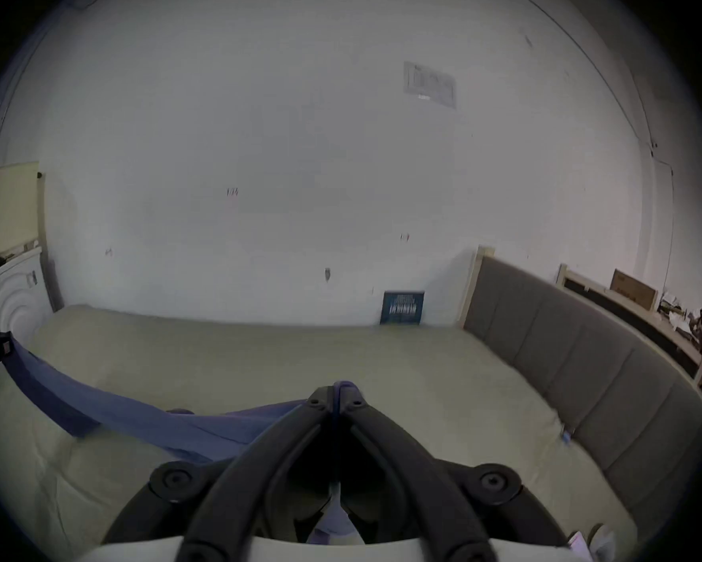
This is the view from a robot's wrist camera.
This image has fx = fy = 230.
Prompt: Give me the direct distance from the surface at column 259, row 385 to the surface at column 257, row 187.
1) 70.6 in
2) 122.6 in
3) 23.4 in
4) 40.7 in
Response: 3

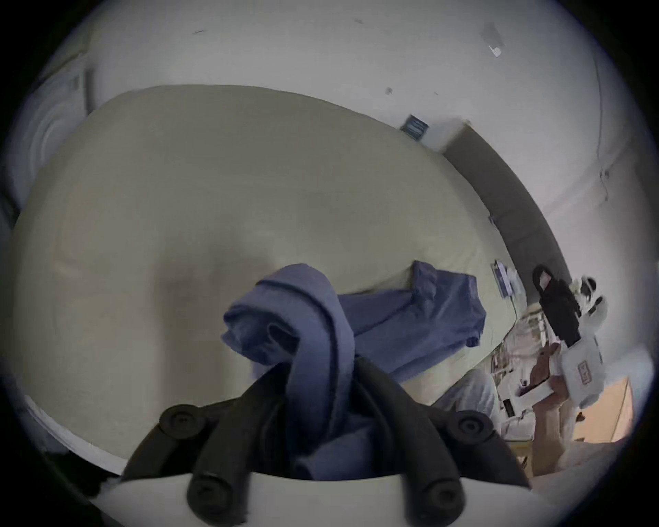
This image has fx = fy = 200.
Prompt: Give me the direct distance from the surface at column 218, row 168 to the surface at column 224, row 283.
1) 9.8 in
2) 3.2 in
3) 17.1 in
4) 5.6 in
Response: 1

